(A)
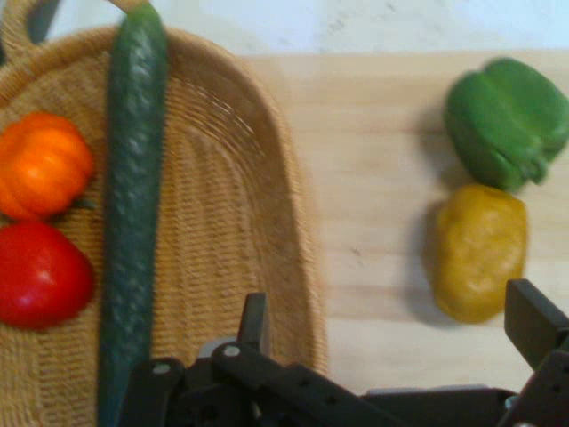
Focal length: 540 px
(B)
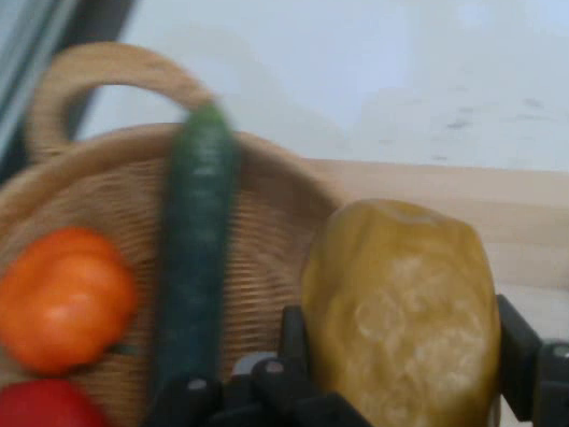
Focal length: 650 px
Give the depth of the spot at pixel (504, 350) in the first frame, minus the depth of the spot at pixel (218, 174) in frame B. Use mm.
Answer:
51 millimeters
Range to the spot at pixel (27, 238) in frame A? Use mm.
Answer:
356 millimeters
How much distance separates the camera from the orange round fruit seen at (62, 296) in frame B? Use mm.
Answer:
330 millimeters
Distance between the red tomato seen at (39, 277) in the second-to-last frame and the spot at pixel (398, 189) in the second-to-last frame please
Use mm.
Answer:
253 millimeters
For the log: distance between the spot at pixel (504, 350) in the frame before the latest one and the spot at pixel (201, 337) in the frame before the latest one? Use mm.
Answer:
206 millimeters
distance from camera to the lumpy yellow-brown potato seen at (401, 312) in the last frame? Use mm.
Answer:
153 millimeters
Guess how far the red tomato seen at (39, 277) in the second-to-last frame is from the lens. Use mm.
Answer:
347 millimeters
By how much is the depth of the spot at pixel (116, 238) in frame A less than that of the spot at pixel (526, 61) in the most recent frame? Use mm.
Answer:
61 millimeters
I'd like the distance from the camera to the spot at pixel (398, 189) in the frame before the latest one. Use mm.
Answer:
398 millimeters
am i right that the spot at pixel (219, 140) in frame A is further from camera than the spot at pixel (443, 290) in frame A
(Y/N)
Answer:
Y
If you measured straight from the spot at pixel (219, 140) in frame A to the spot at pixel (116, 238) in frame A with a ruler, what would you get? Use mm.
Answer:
115 millimeters
